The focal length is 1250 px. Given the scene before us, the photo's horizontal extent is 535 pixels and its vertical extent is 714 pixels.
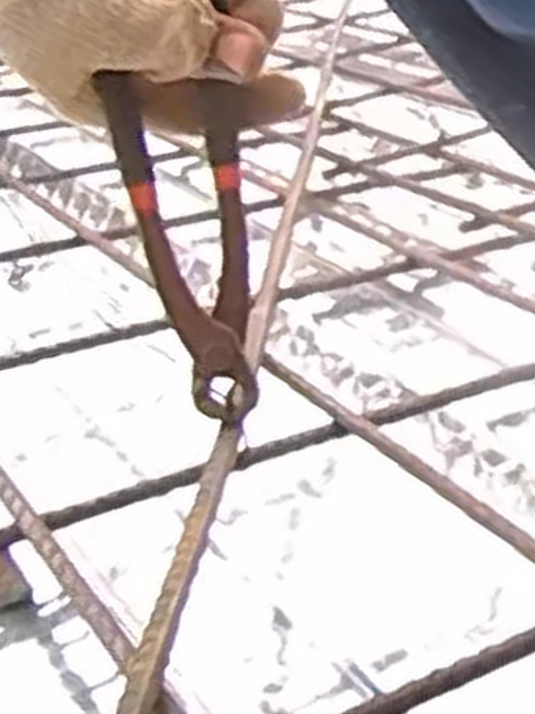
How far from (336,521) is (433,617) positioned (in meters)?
0.073

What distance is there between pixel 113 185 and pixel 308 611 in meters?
0.389

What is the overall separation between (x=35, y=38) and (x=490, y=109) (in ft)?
0.630

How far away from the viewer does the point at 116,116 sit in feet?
1.594

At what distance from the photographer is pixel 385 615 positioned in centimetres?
66.7

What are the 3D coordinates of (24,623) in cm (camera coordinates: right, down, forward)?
(-9.2, 9.9, 48.4)

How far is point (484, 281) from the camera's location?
745mm

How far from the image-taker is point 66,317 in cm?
94.9

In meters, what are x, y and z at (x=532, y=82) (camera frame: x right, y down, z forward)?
(0.078, -0.080, 0.363)

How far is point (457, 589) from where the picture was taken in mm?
672

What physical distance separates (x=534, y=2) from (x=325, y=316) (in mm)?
404

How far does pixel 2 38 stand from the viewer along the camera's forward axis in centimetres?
47.0

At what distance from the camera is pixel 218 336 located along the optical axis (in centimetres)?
51.8

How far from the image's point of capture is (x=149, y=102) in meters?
0.496

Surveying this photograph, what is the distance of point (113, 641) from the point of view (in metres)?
0.419

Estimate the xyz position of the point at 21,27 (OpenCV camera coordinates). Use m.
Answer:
(-0.094, -0.126, 0.462)
